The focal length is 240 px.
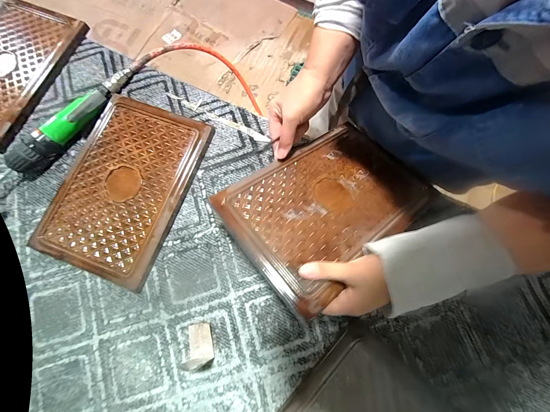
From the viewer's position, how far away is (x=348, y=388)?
0.346m

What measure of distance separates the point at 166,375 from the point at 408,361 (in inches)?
14.68

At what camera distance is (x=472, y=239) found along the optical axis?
25.4 cm

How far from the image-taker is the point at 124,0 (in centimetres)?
166.4

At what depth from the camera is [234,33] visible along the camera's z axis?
151.2cm

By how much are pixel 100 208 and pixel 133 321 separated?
19.9 cm

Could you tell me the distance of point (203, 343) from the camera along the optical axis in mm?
381

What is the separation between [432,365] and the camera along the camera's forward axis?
36.7 cm

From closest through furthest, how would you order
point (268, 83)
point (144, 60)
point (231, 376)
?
point (231, 376) → point (144, 60) → point (268, 83)

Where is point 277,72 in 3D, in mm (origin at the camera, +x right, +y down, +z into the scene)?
(16, -793, 1445)

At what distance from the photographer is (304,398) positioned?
13.78 inches

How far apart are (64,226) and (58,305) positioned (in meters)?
0.132

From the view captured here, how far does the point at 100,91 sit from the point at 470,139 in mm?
589

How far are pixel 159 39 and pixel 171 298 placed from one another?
6.065 ft

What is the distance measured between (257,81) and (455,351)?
4.867ft

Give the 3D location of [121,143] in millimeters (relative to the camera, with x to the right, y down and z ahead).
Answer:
(-282, -115, 447)

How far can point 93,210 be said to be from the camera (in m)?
0.421

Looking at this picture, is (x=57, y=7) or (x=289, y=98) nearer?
(x=289, y=98)

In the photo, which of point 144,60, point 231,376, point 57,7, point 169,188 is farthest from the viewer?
point 57,7

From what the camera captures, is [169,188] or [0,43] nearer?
[169,188]

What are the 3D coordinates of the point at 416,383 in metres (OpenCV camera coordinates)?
(0.213, 0.267, 0.365)

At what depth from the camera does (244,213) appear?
33.9 cm
